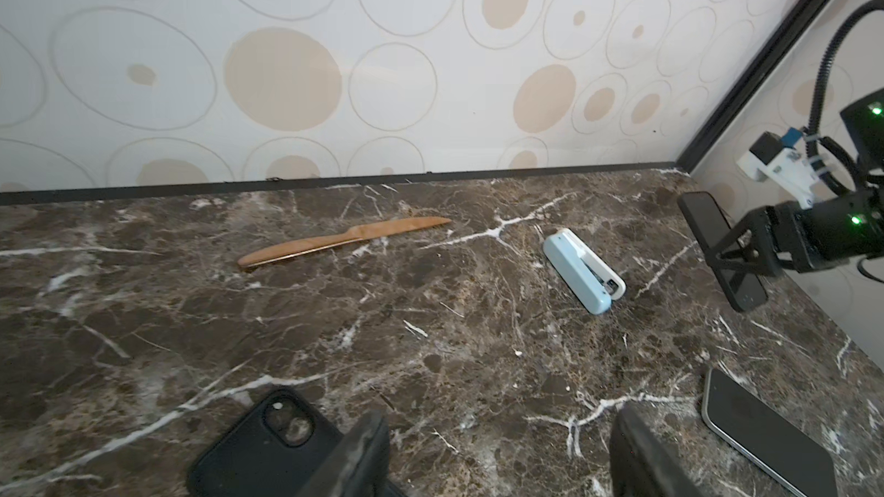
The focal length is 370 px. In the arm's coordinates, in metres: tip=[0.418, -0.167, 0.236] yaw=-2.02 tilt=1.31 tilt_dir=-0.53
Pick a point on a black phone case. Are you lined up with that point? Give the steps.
Black phone case: at (262, 455)
Spot straight below the gripper: below the image
Error right in the image ~ -0.099 m
Error up in the image ~ 0.052 m
Image right, in the arm's axes = (cos(yaw), sin(yaw)) = (cos(-2.02), sin(-2.02)) = (-0.434, -0.901)
Image up, in the arm's axes = (-sin(yaw), cos(yaw)) = (0.901, -0.434)
Move = error right * image right + error up * image up = -0.099 * (-0.434, -0.901) + 0.052 * (0.901, -0.434) = (0.090, 0.067) m
New position = tip + move = (0.418, -0.167) + (0.090, 0.067) = (0.508, -0.100) m
Length of the move = sqrt(0.090**2 + 0.067**2) = 0.112 m
Lined up (within 0.02 m)? 0.112 >= 0.02, so no
